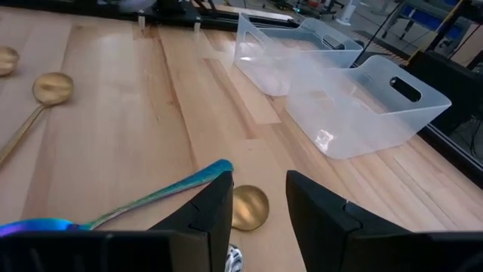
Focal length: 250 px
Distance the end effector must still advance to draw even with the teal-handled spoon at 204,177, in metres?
0.118 metres
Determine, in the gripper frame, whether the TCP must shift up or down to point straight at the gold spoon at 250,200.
Down
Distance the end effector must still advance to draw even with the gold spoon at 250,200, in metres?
0.090 metres
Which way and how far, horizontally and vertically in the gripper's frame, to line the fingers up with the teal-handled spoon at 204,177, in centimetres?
Left by 4.7 centimetres / down by 6.7 centimetres
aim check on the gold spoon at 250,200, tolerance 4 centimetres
Nope
